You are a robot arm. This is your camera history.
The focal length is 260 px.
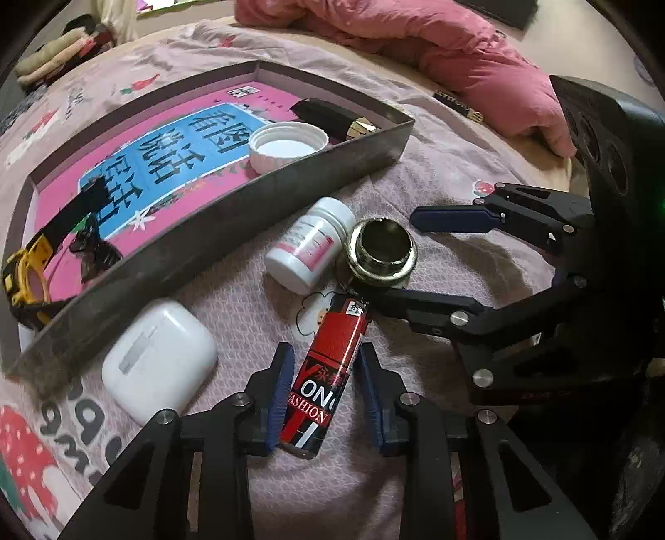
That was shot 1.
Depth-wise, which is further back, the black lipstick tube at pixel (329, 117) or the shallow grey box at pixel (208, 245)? black lipstick tube
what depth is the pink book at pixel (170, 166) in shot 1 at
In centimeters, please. 14.2
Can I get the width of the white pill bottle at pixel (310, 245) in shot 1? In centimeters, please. 2.6
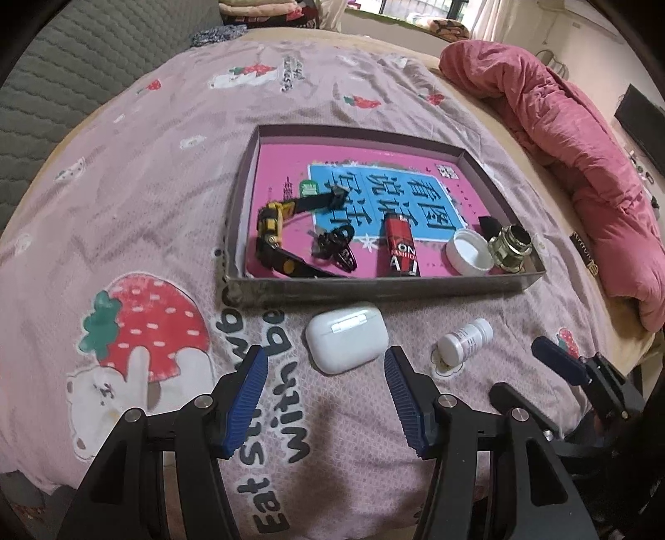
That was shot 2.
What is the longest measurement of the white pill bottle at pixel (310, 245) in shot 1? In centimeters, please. 5.0
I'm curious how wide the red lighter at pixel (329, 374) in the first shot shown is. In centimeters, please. 2.1
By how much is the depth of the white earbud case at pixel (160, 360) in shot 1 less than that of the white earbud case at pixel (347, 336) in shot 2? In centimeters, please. 8.7
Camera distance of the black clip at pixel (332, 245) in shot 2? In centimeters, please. 19.5
